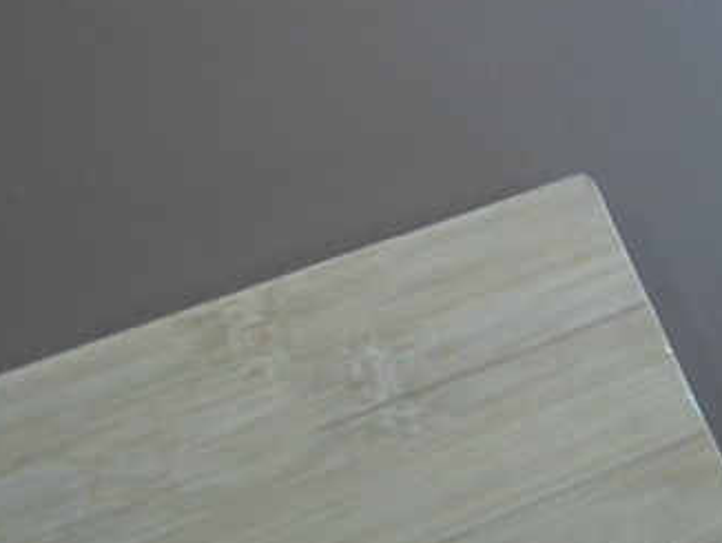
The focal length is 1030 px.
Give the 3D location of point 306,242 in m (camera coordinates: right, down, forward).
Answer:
(-0.012, -0.007, 0.239)

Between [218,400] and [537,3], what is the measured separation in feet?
0.43

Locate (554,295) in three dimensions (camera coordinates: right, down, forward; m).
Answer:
(0.043, 0.005, 0.226)

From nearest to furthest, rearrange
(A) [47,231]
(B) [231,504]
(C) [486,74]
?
(B) [231,504] < (A) [47,231] < (C) [486,74]

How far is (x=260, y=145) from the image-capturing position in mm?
245

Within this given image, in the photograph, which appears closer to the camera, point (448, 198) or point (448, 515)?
point (448, 515)

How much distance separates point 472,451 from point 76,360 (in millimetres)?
84

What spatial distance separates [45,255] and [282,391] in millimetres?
63

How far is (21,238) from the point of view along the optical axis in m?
0.23

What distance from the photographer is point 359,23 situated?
10.12 inches

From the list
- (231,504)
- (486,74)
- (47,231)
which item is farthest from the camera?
(486,74)

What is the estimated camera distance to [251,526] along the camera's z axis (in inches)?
8.12

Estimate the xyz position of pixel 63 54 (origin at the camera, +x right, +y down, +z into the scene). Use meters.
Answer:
(-0.069, -0.050, 0.248)

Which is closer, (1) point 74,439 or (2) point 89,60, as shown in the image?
(1) point 74,439

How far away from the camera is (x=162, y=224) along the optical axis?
0.779 feet

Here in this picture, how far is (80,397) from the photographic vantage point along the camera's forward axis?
211mm

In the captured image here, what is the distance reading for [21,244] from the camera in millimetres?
233

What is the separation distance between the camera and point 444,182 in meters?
0.25

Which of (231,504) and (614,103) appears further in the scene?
(614,103)

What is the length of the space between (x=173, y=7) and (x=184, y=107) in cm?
2.6

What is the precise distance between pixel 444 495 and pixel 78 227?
0.10 meters

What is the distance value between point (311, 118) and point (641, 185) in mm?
82

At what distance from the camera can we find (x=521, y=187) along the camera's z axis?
0.814 feet
